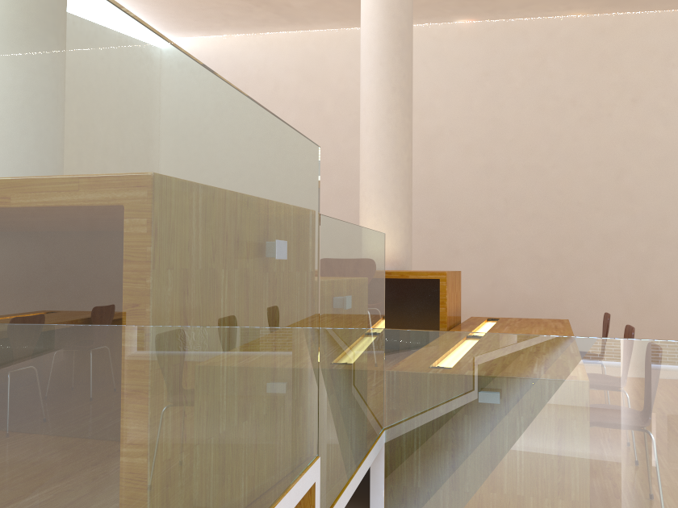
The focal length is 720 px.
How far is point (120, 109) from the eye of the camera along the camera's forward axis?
812 mm

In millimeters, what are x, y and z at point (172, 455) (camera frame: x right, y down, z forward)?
(-221, 267, 953)

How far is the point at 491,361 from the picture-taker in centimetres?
267

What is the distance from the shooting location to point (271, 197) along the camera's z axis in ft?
4.53

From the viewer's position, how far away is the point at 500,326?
4.99m

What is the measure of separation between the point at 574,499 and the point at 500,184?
4.84 m

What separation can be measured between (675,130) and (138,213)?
6772 millimetres

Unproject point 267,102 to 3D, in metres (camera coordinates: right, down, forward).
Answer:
(-0.78, -1.65, 7.79)

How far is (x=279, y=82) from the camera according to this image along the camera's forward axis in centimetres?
775

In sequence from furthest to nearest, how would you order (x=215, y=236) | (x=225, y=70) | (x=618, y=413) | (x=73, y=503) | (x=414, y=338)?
(x=225, y=70) → (x=414, y=338) → (x=618, y=413) → (x=215, y=236) → (x=73, y=503)

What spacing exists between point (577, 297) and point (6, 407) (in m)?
6.75

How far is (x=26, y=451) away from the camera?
650mm

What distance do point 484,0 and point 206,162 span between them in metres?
6.20

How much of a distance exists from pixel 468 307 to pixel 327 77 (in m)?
2.83

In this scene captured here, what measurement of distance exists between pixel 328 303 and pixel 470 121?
565 cm

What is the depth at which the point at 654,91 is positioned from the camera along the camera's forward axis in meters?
6.69

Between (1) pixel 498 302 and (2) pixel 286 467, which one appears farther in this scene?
(1) pixel 498 302

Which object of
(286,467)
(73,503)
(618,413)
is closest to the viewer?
(73,503)

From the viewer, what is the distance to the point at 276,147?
4.63ft

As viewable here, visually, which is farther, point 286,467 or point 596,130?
point 596,130

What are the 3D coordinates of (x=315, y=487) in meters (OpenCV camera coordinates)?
(-0.06, 0.56, 1.72)

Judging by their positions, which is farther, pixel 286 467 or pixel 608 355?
pixel 608 355

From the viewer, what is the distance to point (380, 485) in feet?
9.21
